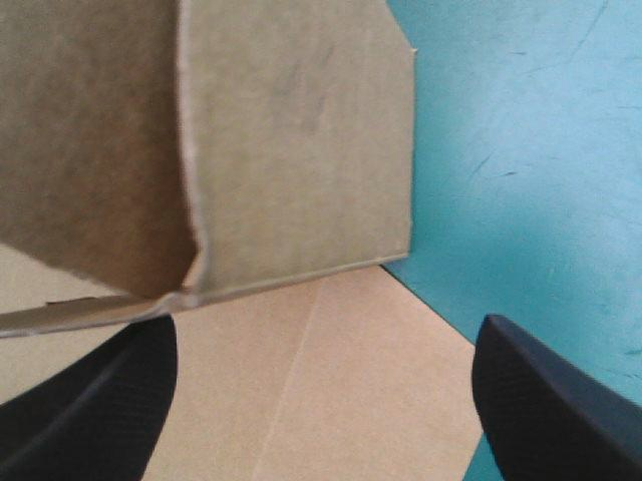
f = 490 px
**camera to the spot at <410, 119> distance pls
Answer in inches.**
around 9.5 in

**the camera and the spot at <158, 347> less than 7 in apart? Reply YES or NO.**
YES

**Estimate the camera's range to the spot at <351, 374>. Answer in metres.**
around 0.260 m

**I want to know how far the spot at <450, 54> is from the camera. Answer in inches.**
around 9.4 in

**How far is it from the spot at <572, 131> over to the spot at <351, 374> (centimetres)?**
around 15.8 cm

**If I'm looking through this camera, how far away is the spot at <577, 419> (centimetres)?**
around 7.8 cm

